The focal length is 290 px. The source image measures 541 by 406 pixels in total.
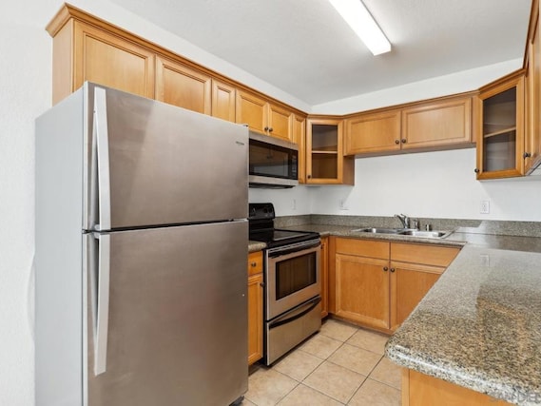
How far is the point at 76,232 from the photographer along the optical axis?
1.16 meters

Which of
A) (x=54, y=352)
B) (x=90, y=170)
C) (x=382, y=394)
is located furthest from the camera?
(x=382, y=394)

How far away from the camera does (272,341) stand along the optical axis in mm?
2072

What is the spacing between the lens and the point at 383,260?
2478 mm

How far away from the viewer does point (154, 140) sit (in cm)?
127

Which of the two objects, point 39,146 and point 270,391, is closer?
point 39,146

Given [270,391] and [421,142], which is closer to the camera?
[270,391]

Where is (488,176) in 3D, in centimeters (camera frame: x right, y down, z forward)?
(170, -21, 218)

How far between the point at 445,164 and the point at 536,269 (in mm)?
1772

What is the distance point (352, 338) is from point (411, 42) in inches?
96.2

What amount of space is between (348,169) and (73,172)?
2.59 meters

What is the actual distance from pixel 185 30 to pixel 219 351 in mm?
2121

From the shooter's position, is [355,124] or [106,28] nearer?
[106,28]

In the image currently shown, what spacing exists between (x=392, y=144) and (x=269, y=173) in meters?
1.29

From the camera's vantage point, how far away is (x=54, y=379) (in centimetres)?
131

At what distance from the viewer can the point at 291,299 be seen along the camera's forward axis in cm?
224

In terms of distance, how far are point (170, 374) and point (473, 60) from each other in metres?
3.14

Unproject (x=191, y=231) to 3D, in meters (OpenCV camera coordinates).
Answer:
(-0.38, 0.14, 1.42)

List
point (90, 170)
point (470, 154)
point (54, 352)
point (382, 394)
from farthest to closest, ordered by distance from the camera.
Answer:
point (470, 154), point (382, 394), point (54, 352), point (90, 170)

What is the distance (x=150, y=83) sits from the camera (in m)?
1.70

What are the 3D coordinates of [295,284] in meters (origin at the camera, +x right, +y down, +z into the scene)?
(0.20, 0.66, 2.31)

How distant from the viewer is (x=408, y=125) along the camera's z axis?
2654 millimetres

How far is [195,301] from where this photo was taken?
1.44 metres
